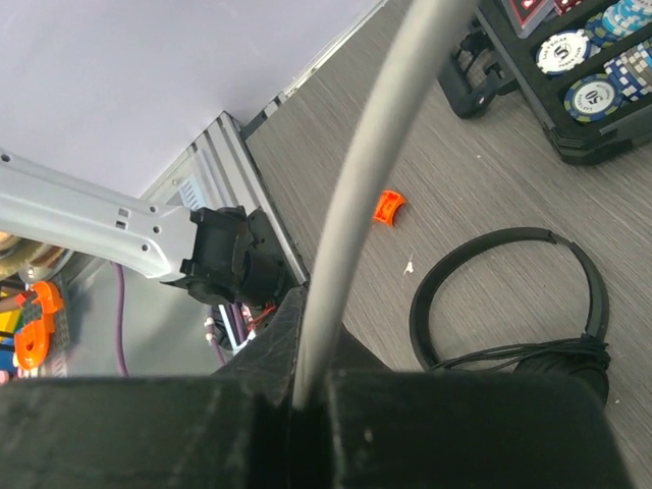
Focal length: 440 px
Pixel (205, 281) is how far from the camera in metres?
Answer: 0.402 m
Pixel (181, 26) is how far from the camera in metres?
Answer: 0.574 m
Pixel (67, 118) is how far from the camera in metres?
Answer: 0.599 m
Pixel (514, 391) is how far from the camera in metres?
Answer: 0.034 m
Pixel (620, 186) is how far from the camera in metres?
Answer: 0.358 m
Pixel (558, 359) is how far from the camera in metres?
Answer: 0.297 m
